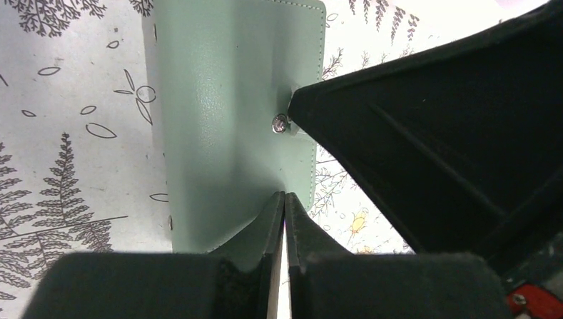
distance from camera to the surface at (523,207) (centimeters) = 6.4
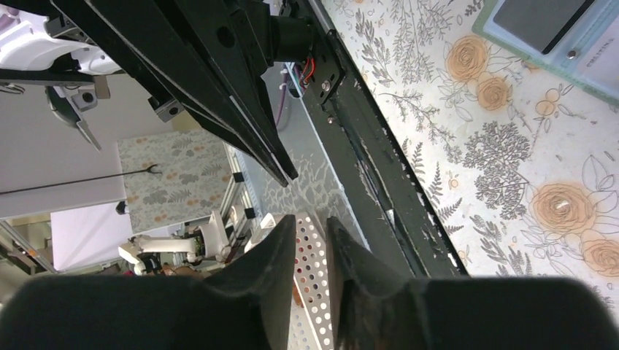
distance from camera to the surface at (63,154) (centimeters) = 200.4
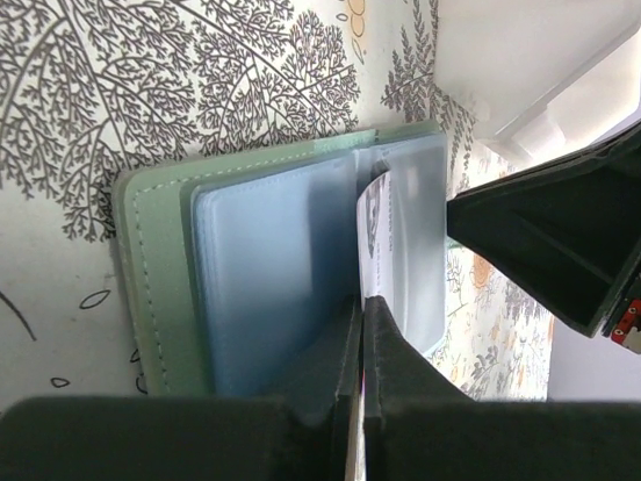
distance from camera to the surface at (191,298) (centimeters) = 10.8
